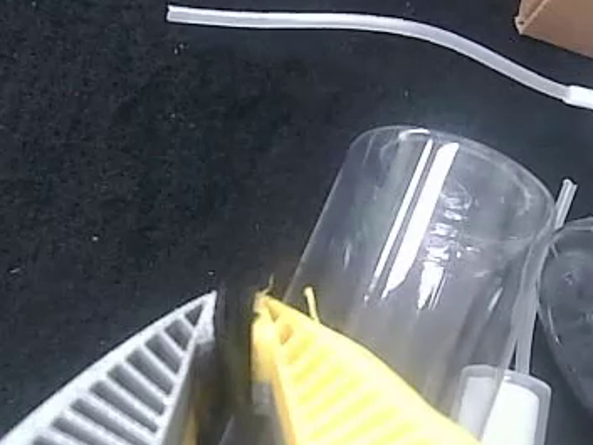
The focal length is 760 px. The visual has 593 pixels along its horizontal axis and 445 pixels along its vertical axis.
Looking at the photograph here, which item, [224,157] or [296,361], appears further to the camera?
[224,157]

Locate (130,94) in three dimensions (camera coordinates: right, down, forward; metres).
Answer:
(-0.040, -0.031, 0.183)

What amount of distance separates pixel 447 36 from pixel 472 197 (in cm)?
6.5

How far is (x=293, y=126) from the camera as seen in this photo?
184 millimetres

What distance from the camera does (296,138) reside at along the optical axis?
0.183m

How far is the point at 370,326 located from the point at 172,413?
0.048 metres

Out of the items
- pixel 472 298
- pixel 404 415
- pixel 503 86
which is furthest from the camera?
pixel 503 86

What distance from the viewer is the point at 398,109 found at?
18.6cm

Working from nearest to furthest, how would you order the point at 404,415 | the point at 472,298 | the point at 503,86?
1. the point at 404,415
2. the point at 472,298
3. the point at 503,86

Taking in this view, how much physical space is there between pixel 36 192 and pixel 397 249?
0.085 metres

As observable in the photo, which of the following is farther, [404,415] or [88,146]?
[88,146]

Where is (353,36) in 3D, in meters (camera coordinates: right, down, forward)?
(0.015, -0.048, 0.195)

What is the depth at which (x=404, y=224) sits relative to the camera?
148mm

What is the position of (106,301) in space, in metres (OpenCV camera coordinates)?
(-0.042, 0.017, 0.169)

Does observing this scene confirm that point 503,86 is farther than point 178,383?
Yes

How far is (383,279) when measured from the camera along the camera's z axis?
14.5cm

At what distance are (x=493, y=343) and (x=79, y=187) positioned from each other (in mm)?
97

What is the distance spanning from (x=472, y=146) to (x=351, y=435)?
0.072m

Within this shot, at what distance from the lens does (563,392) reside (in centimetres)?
16.9

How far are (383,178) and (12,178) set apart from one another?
0.282 ft

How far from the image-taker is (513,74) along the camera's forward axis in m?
0.193

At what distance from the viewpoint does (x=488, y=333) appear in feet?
0.480

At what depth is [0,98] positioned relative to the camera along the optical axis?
18.3cm
